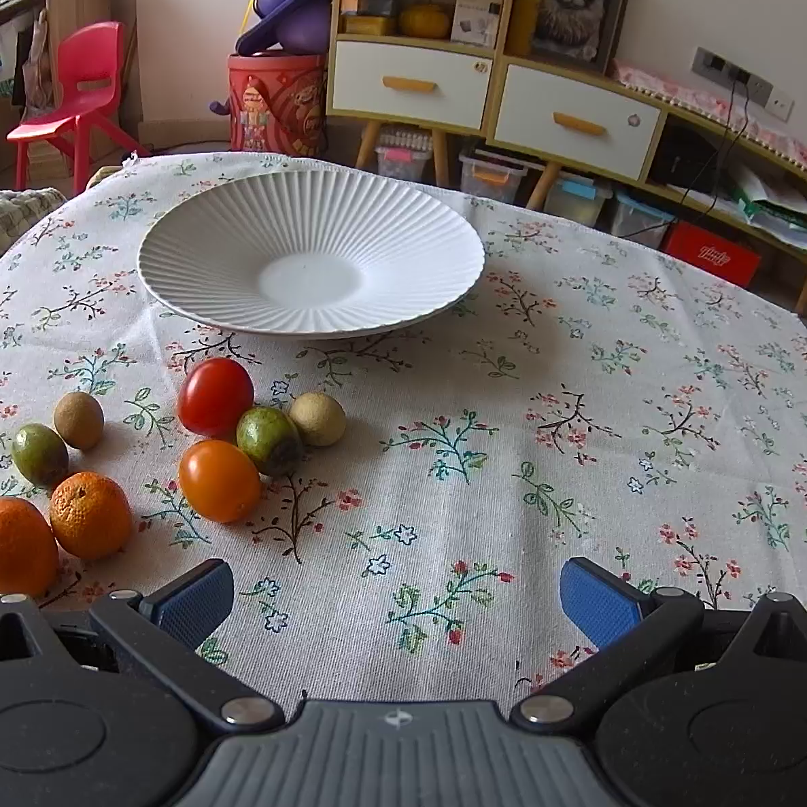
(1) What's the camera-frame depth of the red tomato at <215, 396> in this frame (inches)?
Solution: 8.4 inches
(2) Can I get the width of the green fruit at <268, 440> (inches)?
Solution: 1.3 inches
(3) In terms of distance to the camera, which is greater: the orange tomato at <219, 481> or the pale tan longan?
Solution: the pale tan longan
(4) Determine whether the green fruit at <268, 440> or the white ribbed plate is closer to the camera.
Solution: the green fruit
